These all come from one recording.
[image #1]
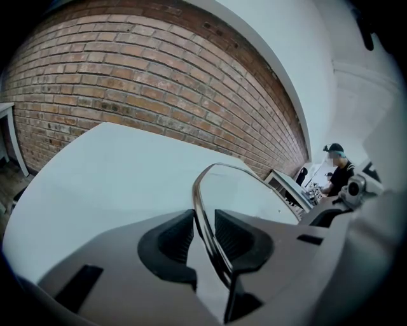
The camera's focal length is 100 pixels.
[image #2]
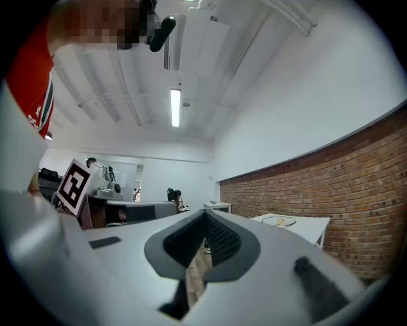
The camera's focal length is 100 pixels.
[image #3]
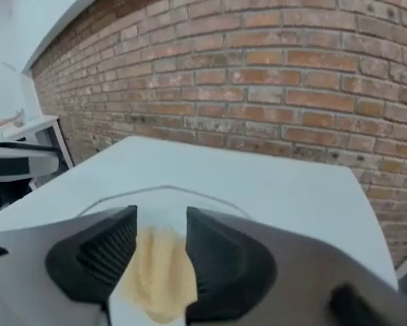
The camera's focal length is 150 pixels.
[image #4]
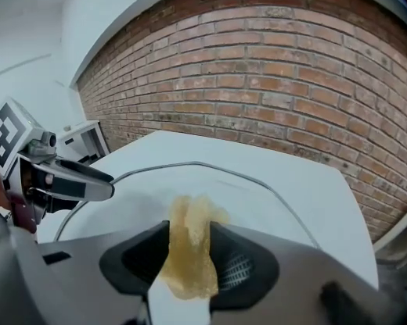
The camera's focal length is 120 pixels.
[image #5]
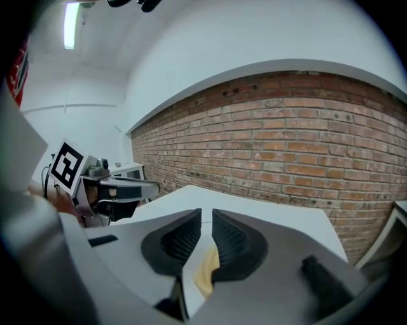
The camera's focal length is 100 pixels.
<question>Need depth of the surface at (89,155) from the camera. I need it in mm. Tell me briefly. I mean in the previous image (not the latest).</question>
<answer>The depth of the surface at (89,155) is 1755 mm.</answer>
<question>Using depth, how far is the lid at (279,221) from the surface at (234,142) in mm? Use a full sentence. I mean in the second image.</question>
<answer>The surface at (234,142) lies at a distance from the lid at (279,221) of about 1926 mm.</answer>
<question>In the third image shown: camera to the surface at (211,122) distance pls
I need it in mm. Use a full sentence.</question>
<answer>From where the picture was taken, the surface at (211,122) is about 595 mm away.</answer>
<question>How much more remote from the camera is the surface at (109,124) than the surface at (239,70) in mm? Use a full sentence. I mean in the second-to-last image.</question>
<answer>The camera's distance to the surface at (109,124) is greater than its distance to the surface at (239,70) by 682 mm.</answer>
